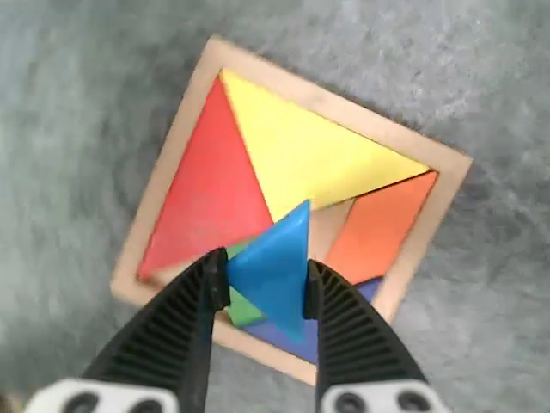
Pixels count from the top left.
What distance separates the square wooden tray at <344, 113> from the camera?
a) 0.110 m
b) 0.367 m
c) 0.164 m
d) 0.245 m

c

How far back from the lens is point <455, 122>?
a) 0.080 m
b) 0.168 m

b

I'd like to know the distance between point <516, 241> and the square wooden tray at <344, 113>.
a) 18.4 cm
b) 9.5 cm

b

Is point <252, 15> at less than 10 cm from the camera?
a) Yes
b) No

b

